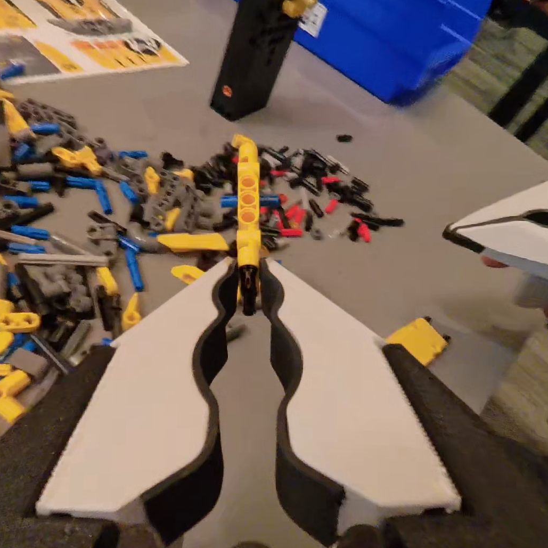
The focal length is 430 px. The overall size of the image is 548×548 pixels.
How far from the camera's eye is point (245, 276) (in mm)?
143

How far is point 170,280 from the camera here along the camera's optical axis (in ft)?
0.734

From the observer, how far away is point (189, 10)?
1.535 feet

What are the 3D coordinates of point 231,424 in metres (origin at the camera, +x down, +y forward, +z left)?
(0.068, 0.185, 0.020)

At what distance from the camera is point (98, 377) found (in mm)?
83

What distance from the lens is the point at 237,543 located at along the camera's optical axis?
154 millimetres

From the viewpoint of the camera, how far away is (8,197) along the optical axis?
21.3 cm

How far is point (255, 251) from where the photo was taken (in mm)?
144

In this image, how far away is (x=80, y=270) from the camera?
20.3 centimetres

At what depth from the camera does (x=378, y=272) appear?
29.8 centimetres
